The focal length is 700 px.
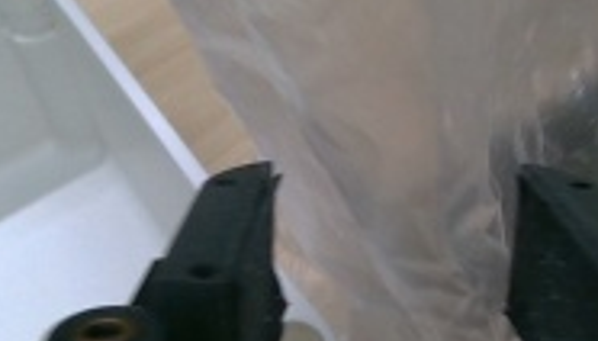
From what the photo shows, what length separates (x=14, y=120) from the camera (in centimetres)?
29.0

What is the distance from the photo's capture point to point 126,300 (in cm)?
24.8

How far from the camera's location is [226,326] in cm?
7.8

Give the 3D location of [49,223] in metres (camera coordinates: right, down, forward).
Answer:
(-0.094, 0.021, 0.270)

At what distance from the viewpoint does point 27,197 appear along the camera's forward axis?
0.280m

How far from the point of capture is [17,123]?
0.954 ft

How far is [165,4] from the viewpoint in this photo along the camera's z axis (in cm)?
34.9

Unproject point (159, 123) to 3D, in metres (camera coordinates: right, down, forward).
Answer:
(-0.037, -0.012, 0.190)

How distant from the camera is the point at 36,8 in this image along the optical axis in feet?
0.832

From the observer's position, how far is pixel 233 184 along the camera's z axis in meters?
0.104

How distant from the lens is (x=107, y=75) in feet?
0.673

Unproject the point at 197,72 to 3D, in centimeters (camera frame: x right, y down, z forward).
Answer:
(-4.4, -4.3, 31.6)
